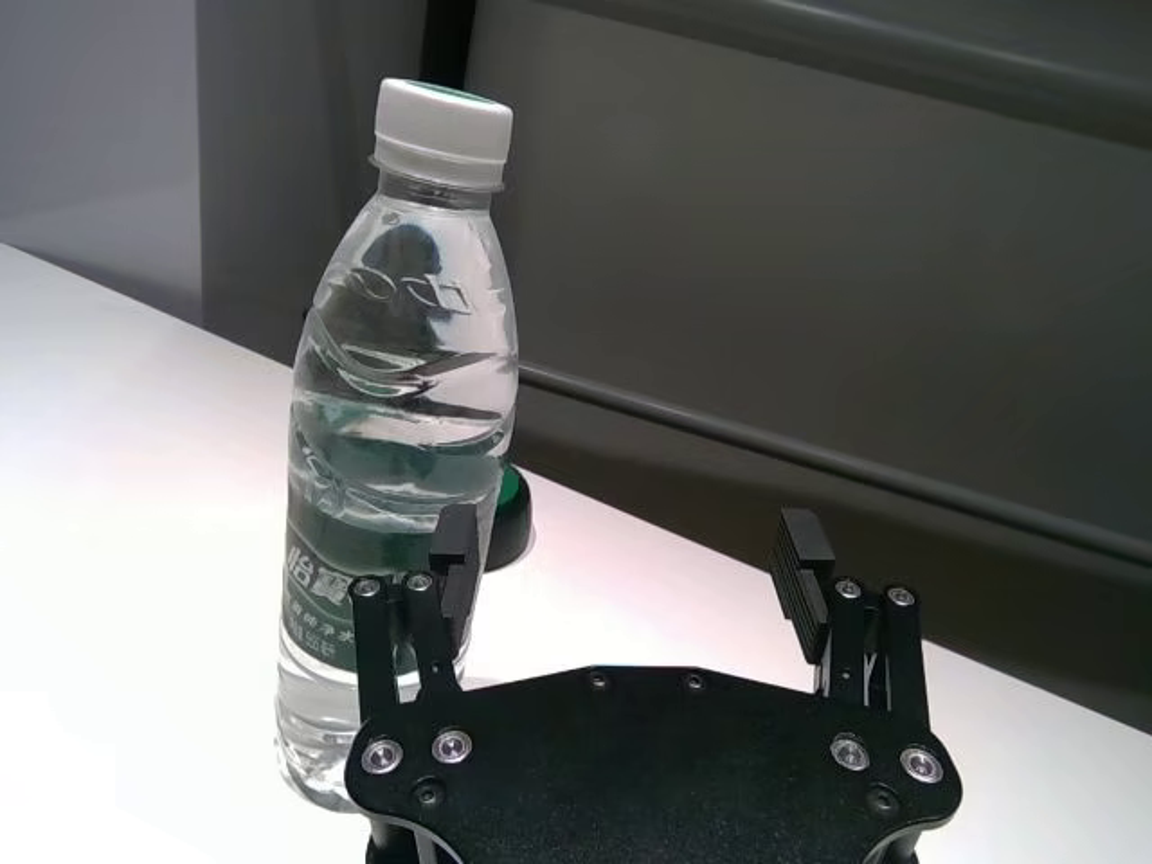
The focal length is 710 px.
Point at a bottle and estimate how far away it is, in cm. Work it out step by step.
Location: (405, 359)
Edges: (291, 439), (504, 454)
Apparent size = sqrt((504 - 291)^2 + (454 - 439)^2) = 214 px
True size: about 5.5 cm
Depth = focal length * true size / apparent size = 710 * 5.5 / 214 = 18.2 cm
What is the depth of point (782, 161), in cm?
73.8
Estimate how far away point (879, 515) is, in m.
0.889
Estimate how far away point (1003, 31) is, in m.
0.521
